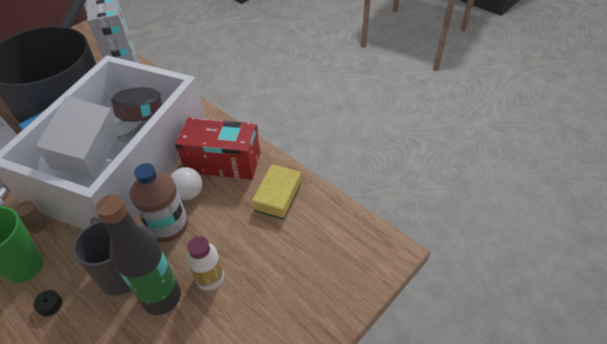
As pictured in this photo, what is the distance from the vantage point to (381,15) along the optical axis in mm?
2503

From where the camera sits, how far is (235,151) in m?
0.79

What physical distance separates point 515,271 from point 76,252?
4.334 feet

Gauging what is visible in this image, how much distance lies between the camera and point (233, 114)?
2.01 m

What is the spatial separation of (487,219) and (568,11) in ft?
5.11

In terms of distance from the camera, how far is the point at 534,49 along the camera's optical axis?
2.27 meters

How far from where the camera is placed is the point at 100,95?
0.90 metres

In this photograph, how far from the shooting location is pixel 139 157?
76.1 cm

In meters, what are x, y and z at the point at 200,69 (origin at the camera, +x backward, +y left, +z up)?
(-2.225, 0.498, 0.491)

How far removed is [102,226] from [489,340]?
1.14m

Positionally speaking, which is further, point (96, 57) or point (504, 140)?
point (504, 140)

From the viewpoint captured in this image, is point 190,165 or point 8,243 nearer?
point 8,243

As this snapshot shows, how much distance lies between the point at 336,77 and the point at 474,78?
640 mm

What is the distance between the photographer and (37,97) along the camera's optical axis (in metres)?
0.89

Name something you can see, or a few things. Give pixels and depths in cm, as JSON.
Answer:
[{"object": "cylinder", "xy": [31, 216], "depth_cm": 75.3}]

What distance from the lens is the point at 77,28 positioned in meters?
1.20

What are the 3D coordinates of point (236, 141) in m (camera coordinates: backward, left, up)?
(-0.803, 0.116, 0.053)

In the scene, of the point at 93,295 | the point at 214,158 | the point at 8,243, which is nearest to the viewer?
the point at 8,243
